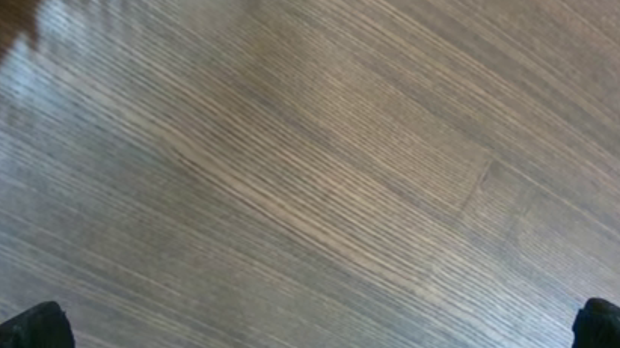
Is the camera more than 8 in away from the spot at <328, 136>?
yep
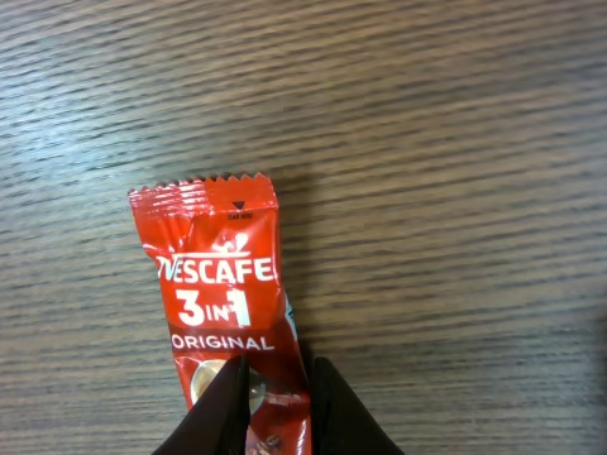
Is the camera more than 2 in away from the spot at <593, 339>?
yep
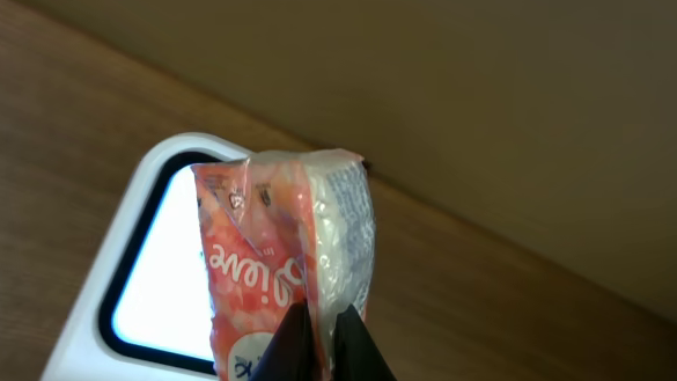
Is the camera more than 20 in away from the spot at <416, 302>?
nope
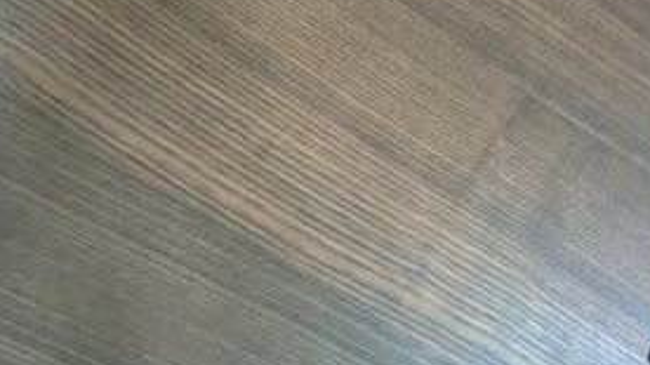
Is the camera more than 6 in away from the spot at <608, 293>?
yep
